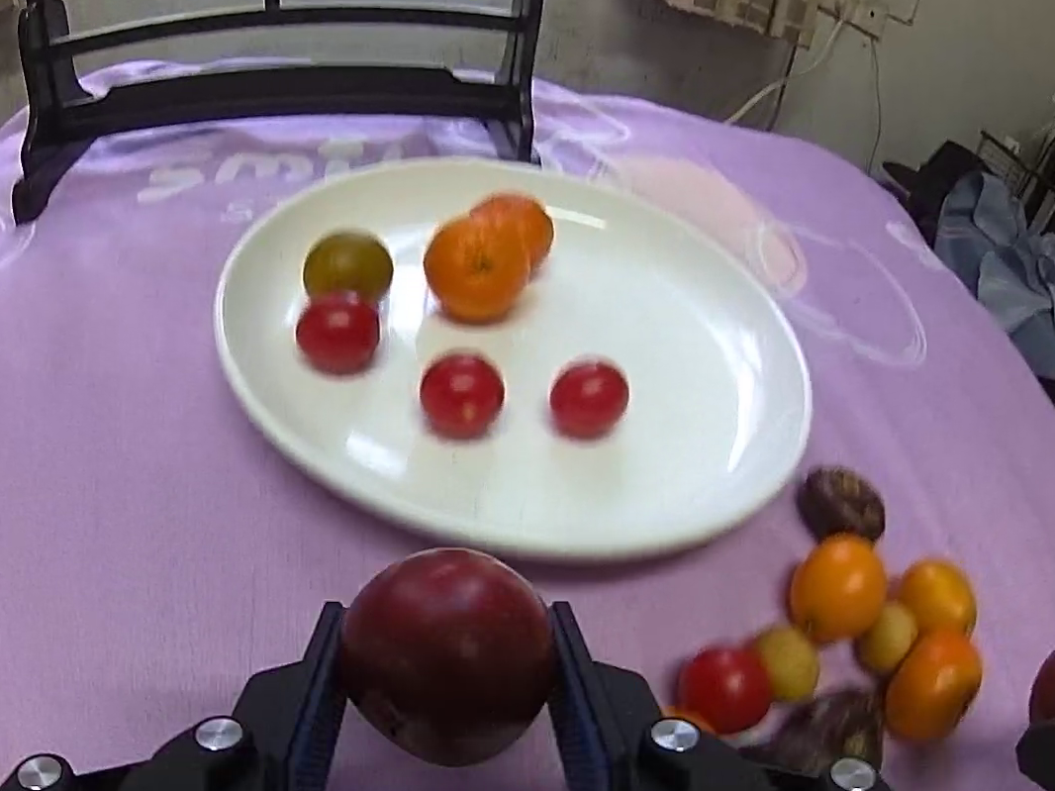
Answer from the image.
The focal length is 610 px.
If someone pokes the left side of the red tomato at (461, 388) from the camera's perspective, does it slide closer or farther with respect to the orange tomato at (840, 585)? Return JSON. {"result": "closer"}
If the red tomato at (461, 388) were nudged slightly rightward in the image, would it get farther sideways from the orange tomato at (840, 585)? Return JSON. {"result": "no"}
